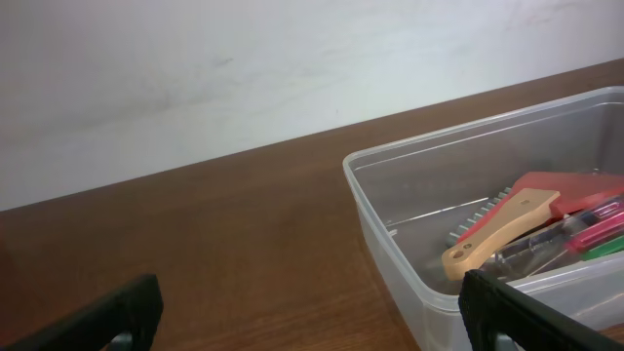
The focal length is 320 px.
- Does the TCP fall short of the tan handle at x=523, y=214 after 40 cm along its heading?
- no
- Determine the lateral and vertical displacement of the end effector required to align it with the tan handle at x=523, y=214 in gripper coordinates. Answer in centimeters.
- right by 19.1 cm, down by 8.4 cm
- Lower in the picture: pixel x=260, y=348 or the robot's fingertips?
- pixel x=260, y=348
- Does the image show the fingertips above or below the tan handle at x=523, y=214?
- below
